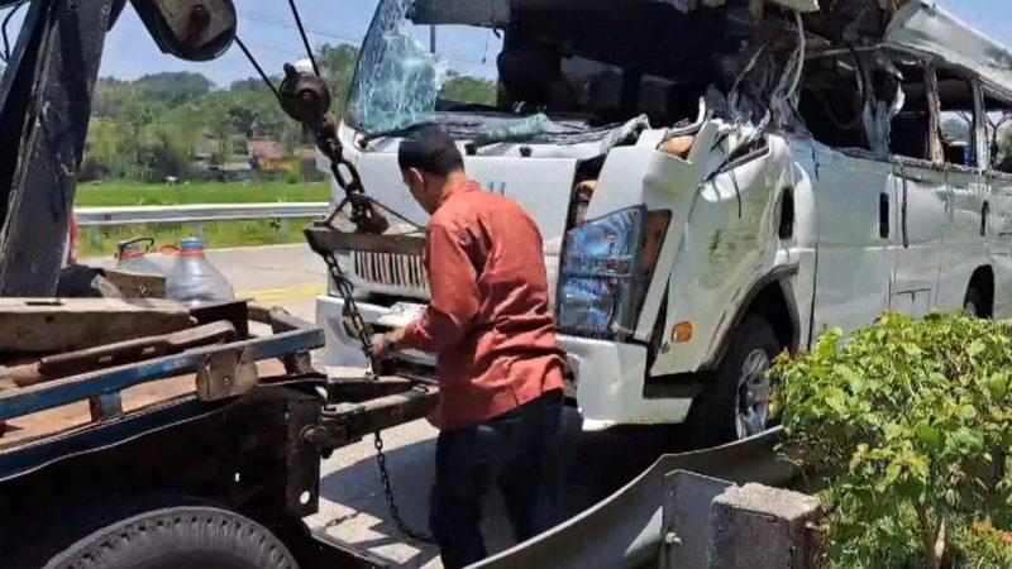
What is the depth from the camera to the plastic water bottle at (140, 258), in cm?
499.6
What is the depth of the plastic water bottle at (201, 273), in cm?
469.1
